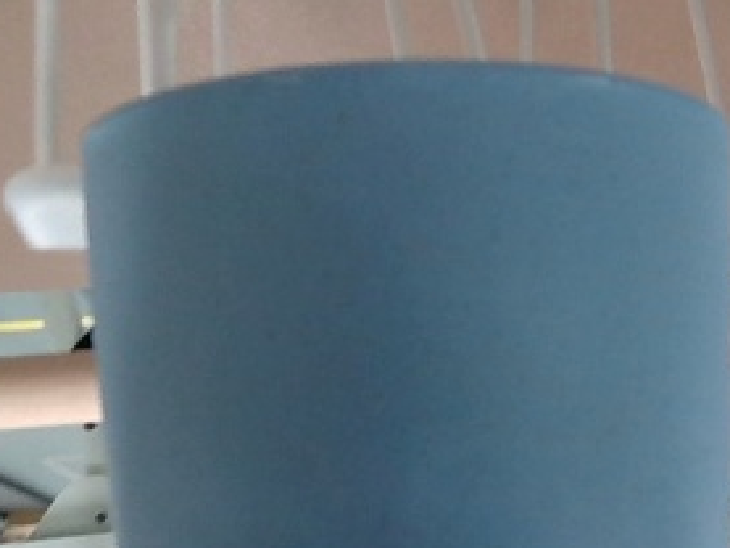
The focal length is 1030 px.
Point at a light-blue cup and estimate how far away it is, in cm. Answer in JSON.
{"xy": [415, 301], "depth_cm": 8.5}
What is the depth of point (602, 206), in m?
0.089
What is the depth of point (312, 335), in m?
0.086
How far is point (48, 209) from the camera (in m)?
0.148
